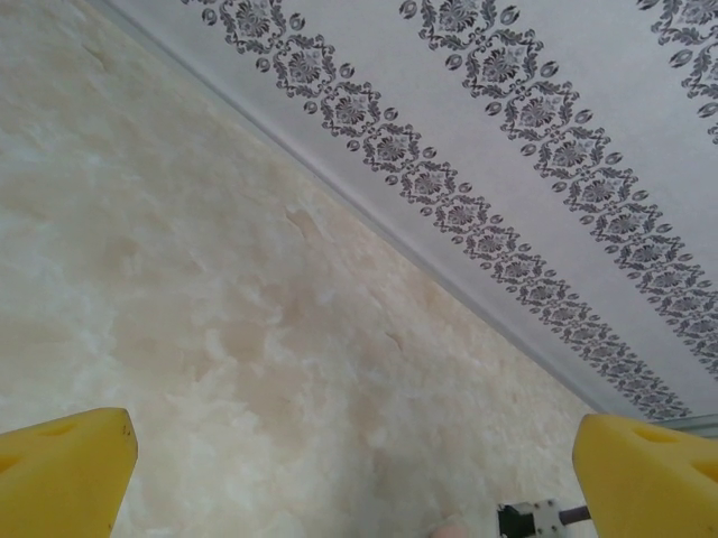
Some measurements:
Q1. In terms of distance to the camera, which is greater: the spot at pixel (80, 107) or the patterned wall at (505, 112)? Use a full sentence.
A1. Of the pair the spot at pixel (80, 107) and the patterned wall at (505, 112), the one farther out is the patterned wall at (505, 112).

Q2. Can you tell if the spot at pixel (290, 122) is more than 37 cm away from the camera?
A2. yes

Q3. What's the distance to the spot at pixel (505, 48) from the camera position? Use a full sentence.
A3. The spot at pixel (505, 48) is at a depth of 37.2 cm.

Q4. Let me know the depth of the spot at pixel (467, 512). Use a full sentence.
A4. From the viewpoint of this photo, the spot at pixel (467, 512) is 44.1 cm away.

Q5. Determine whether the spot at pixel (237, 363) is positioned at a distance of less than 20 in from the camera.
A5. yes

